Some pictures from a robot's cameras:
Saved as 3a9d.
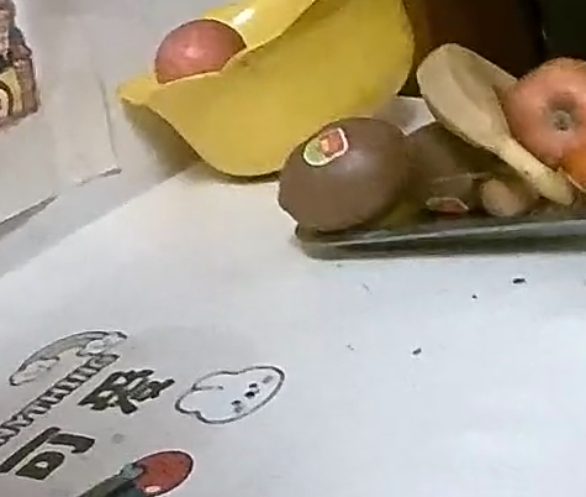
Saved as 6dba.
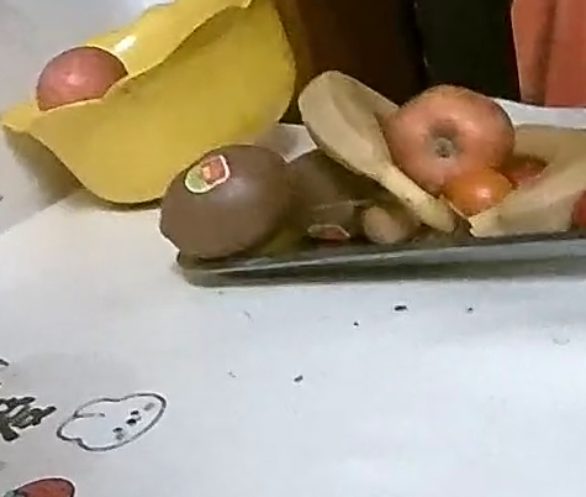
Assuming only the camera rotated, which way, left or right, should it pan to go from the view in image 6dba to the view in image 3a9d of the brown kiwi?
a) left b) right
a

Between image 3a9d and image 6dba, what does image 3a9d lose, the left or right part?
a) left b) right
b

